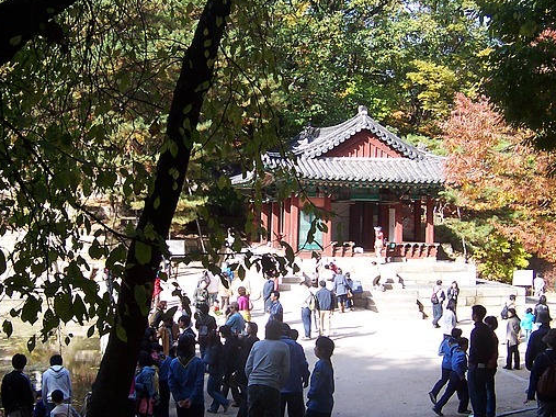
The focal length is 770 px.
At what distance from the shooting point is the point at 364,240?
1495 inches

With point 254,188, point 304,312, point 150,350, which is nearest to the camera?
point 254,188

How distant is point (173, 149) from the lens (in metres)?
4.71

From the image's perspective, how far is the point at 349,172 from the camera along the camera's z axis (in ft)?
113

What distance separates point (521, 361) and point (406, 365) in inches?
127

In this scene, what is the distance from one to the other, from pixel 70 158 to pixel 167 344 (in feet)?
38.0

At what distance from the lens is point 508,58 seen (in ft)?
33.8

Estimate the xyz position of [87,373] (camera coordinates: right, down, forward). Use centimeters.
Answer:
(-387, 335, 1559)

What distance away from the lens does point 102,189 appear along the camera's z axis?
4623 mm

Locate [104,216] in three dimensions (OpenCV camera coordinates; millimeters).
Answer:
(-6677, 317, 29579)

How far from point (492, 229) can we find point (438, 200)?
11.9 feet

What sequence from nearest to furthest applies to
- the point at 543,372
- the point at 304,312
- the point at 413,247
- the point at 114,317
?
the point at 114,317, the point at 543,372, the point at 304,312, the point at 413,247

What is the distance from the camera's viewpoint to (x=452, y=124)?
29.5 m

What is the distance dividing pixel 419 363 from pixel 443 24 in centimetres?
2516

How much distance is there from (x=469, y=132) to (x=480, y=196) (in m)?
3.77

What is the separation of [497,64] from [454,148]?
65.1 ft

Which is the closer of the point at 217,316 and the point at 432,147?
the point at 217,316

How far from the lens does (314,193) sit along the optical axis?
34674 millimetres

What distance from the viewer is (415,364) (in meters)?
16.8

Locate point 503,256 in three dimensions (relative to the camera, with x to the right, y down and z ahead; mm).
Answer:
(10299, 2174, 34810)

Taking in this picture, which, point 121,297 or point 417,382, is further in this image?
point 417,382

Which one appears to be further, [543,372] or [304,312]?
[304,312]

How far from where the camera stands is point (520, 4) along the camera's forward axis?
10.4 metres
